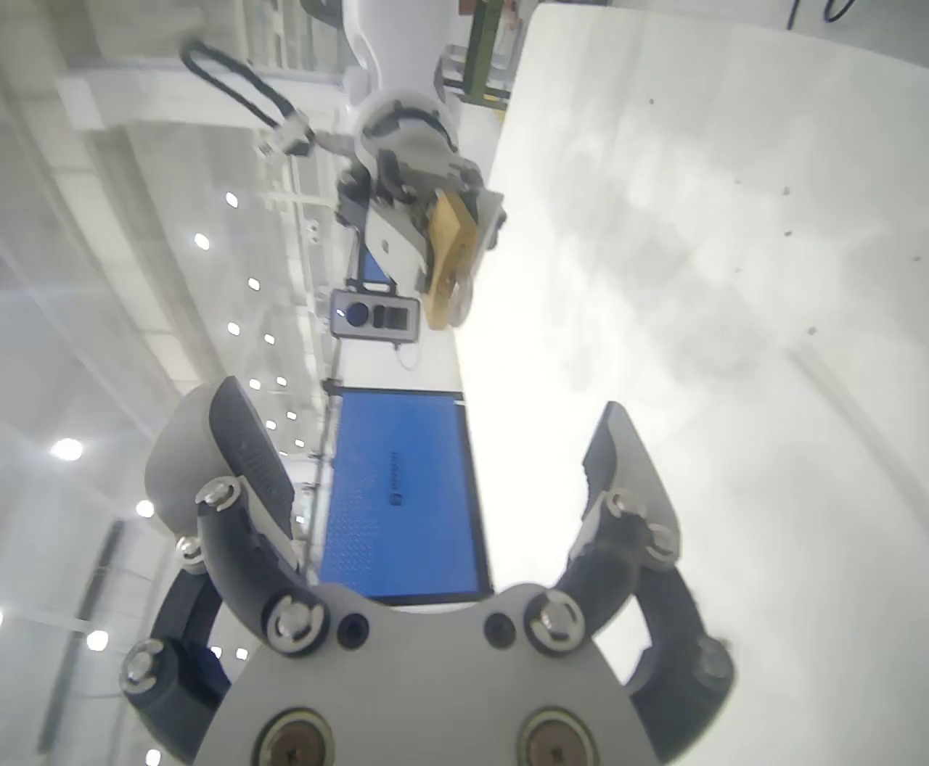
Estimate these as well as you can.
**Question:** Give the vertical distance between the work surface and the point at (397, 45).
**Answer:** 18.8 cm

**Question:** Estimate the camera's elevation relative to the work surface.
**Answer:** 18.9 cm

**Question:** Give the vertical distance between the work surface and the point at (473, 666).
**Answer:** 17.2 cm

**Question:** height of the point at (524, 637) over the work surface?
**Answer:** 16.3 cm

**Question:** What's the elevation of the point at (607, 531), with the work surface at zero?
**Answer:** 13.5 cm

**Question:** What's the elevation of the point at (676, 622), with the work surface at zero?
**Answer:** 12.9 cm

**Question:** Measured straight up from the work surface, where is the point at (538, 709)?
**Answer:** 16.4 cm

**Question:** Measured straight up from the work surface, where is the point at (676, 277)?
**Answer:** 0.0 cm

